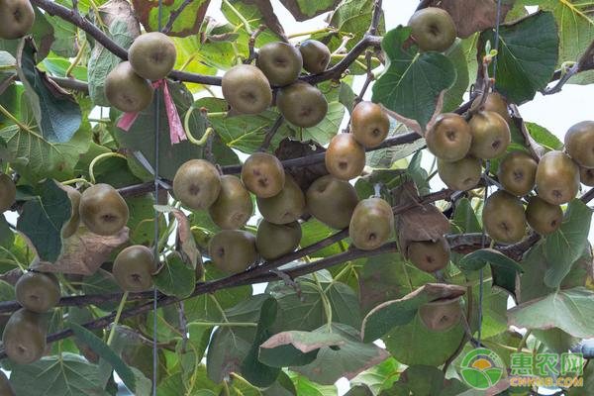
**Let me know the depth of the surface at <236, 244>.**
1.62 m from the camera.

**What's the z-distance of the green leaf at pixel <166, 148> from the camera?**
I'd say 1.63 m.

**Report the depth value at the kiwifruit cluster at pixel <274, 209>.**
Maybe 1.56 m.

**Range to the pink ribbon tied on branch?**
The camera is 1.56 m from the pink ribbon tied on branch.

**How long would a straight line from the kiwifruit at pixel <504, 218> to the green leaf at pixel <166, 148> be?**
Roughly 0.38 m in a straight line.

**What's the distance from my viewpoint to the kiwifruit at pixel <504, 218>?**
Close to 1.53 m.

